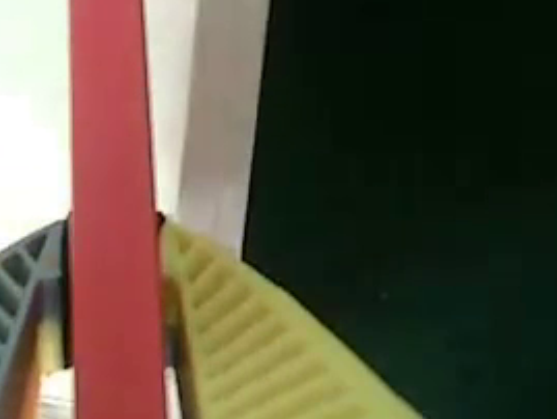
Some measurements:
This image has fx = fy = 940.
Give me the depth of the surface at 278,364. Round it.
It's 10 cm away.
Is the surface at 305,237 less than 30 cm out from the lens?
Yes
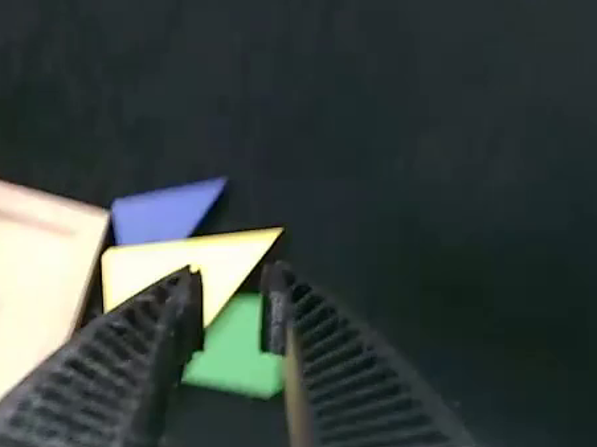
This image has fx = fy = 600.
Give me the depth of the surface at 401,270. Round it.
It's 25 cm away.
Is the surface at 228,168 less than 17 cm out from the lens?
No
